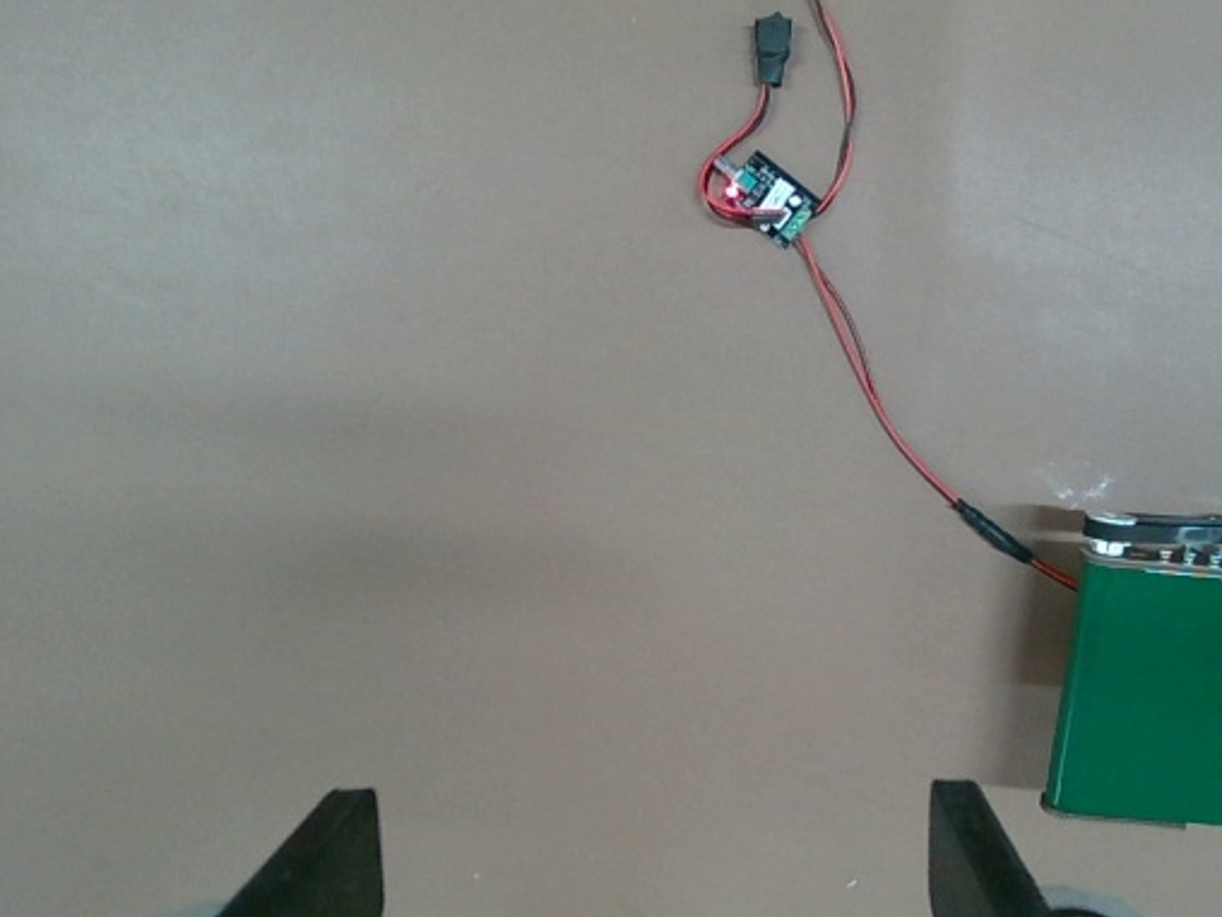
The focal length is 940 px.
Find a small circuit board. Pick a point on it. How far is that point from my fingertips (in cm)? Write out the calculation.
Where the fingertips would meet: pixel (661, 806), depth ≈ 16.4 cm
Small circuit board: pixel (763, 188), depth ≈ 54.5 cm
Ahead = object depth − fingertip depth = 54.5 − 16.4 = 38.1 cm
Right of the fingertips ≈ 3.6 cm
Down from the fingertips ≈ -21.7 cm
Straight-line distance = √(ahead² + right² + down²) = √(38.1² + 3.6² + (-21.7)²) = 44.0 cm
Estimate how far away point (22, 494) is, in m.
0.585
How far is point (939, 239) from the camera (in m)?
0.558
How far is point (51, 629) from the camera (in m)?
0.599
